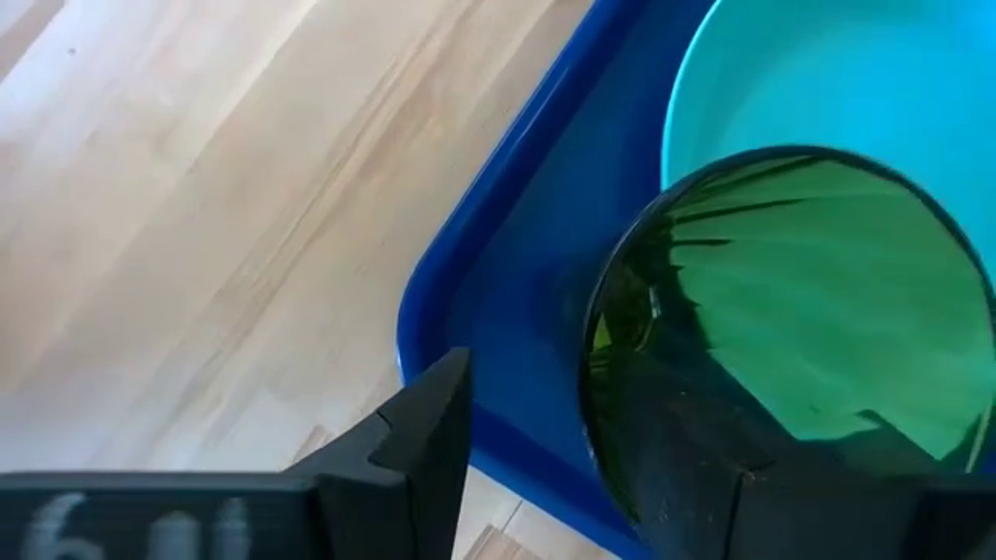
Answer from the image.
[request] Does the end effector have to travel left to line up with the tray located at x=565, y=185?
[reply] nope
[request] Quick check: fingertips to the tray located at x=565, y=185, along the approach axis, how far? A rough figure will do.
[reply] 16 cm
